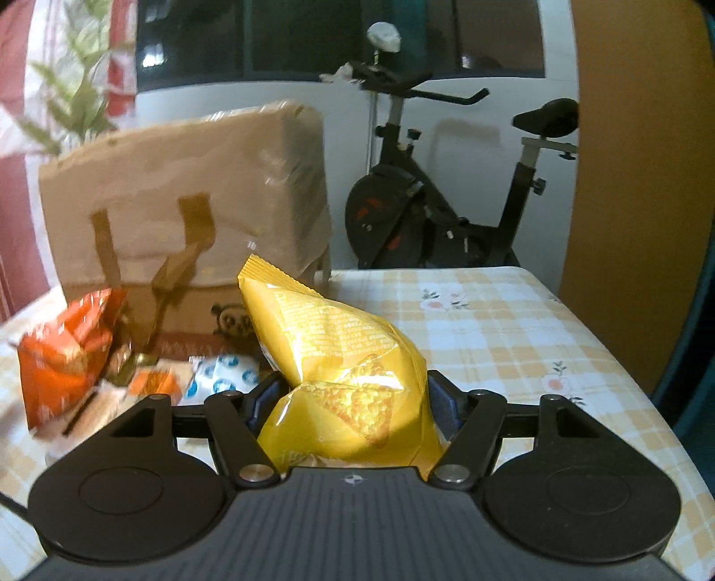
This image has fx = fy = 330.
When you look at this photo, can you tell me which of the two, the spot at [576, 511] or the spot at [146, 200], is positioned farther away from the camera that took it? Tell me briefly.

I'd go with the spot at [146, 200].

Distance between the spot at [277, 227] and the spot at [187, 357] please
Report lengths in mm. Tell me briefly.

My estimate is 161 mm.

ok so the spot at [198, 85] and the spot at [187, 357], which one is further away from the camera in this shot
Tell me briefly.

I think the spot at [198, 85].

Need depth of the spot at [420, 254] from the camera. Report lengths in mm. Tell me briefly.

It's roughly 1323 mm from the lens.

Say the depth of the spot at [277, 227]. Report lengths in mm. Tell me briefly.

The depth is 225 mm.

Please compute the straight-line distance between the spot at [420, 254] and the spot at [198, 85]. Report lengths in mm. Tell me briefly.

Roughly 1147 mm in a straight line.

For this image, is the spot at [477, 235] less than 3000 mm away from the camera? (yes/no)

yes

